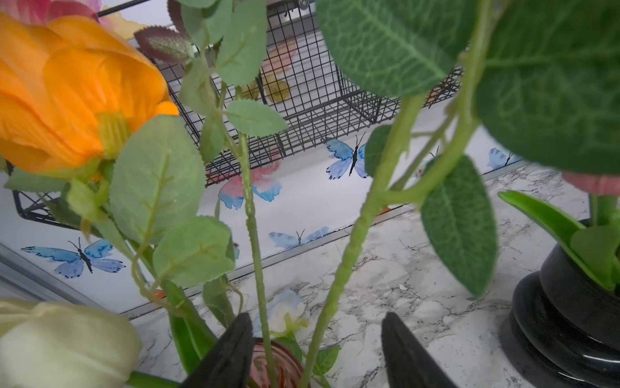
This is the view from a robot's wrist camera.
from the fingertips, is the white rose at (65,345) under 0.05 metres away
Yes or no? no
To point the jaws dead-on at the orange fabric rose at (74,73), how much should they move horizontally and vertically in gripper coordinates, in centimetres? left: 9.6 centimetres, up: 9.0 centimetres
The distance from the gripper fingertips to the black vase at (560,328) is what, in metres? roughly 0.268 metres
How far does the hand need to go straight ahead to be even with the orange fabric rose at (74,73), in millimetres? roughly 37 millimetres
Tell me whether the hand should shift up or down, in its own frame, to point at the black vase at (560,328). down
